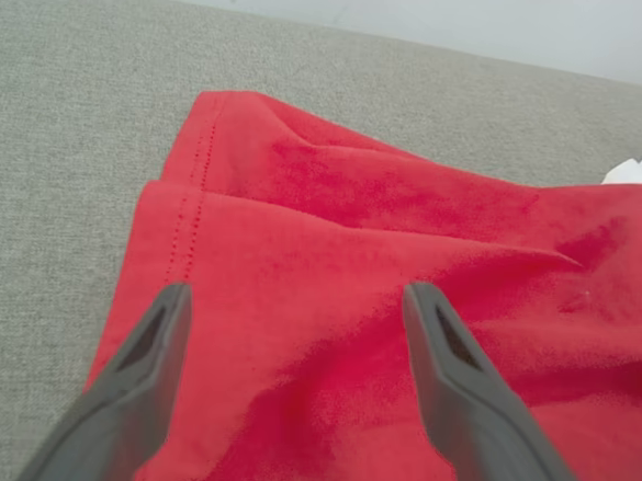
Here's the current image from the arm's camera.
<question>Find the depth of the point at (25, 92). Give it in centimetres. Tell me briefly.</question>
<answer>The camera sees the point at (25, 92) at a depth of 21.4 cm.</answer>
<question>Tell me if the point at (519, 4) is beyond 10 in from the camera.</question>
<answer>Yes</answer>
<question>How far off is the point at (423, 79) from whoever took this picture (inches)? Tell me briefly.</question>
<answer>The point at (423, 79) is at a depth of 12.3 in.</answer>
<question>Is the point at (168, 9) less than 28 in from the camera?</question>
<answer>Yes</answer>
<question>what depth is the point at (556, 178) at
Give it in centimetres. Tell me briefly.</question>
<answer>Looking through the camera, the point at (556, 178) is about 27.1 cm away.</answer>
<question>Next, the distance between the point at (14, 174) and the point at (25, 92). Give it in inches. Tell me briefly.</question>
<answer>The point at (25, 92) lies at a distance from the point at (14, 174) of about 2.0 in.</answer>
